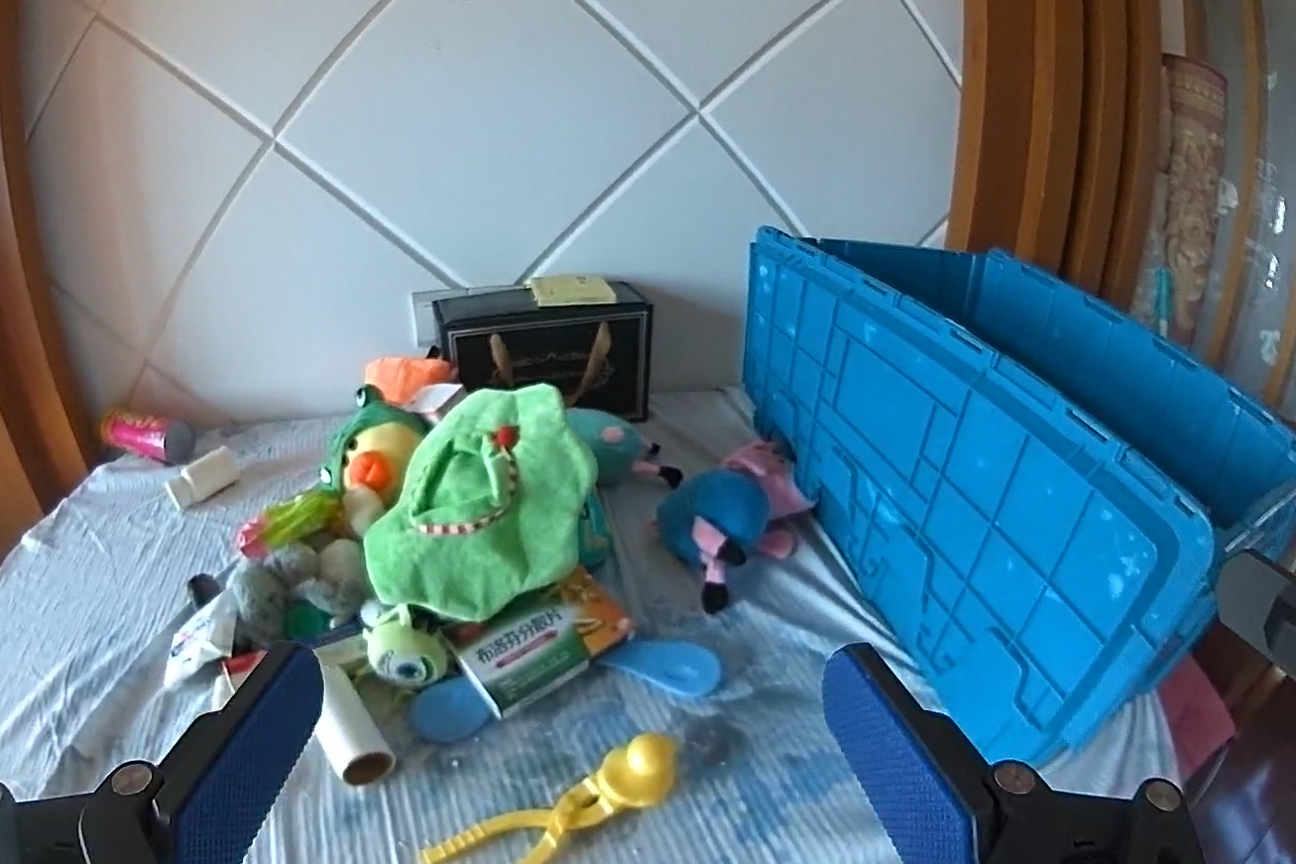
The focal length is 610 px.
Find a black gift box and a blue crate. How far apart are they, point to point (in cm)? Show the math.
Black gift box: at (544, 357), depth ≈ 80.7 cm
Blue crate: at (982, 505), depth ≈ 35.6 cm
Difference across the image ≈ 36.6 cm
Depth difference = 80.7 − 35.6 = 45.1 cm
Distance = √(difference across the image² + depth difference²) = √(36.6² + 45.1²) = 58.1 cm
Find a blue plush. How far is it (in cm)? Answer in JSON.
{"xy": [715, 516], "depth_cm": 60.5}
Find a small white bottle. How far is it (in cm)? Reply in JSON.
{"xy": [201, 475], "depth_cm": 73.3}
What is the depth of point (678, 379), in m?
1.01
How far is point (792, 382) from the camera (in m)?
0.62
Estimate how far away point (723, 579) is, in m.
0.59
